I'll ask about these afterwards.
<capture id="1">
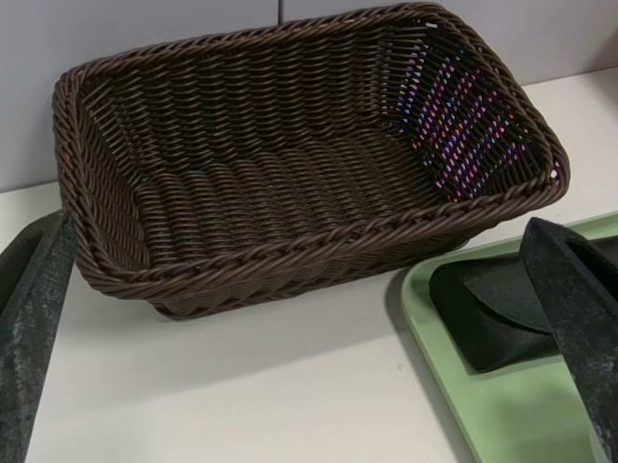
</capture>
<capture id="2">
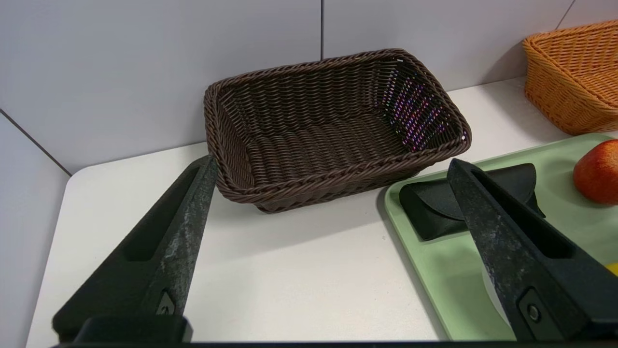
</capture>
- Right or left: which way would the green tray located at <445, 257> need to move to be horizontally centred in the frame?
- Left.
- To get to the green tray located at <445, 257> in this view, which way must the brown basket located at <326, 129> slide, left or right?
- Right.
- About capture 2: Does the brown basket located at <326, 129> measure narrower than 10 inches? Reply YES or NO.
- YES.
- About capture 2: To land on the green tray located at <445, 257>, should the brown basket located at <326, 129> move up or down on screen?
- Down.
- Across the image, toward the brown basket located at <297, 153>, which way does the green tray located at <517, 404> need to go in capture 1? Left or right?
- Left.
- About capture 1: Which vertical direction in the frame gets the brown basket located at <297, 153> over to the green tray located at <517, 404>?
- Down.
